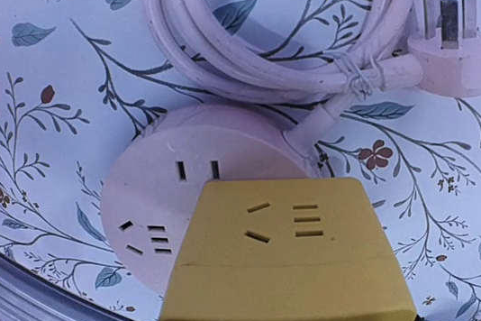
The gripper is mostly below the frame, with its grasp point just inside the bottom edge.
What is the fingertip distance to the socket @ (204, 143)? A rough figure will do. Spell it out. Six centimetres
